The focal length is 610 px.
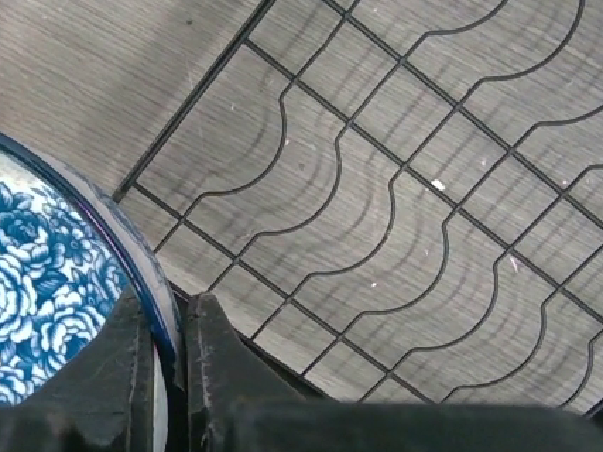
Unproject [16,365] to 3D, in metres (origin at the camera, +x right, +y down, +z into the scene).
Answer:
(-0.080, 0.039, 0.160)

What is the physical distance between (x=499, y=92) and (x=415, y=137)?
0.044m

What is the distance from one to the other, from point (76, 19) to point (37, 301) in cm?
19.7

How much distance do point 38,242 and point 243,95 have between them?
18.4cm

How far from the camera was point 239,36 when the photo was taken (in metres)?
0.288

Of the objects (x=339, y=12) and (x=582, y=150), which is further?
(x=582, y=150)

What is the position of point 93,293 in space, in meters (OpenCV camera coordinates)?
(-0.054, 0.017, 0.152)

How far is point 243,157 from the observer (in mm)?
325

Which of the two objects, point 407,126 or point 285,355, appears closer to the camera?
point 407,126

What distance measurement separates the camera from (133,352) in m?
0.097

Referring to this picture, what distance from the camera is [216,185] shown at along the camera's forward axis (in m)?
0.328

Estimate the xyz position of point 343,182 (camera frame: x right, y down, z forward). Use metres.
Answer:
(0.020, -0.022, 0.327)

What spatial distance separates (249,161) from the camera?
1.067ft

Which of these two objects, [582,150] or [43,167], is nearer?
[43,167]

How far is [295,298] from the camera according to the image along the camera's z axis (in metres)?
0.346

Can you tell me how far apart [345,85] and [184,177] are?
9.5 cm

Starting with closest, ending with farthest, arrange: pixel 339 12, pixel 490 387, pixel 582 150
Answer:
pixel 339 12
pixel 582 150
pixel 490 387

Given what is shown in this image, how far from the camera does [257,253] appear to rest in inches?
13.26

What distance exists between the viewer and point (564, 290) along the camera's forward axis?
35.2 cm

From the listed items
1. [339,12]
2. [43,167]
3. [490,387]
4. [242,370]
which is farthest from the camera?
[490,387]

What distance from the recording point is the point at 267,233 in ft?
1.089

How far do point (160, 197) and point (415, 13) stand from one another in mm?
156
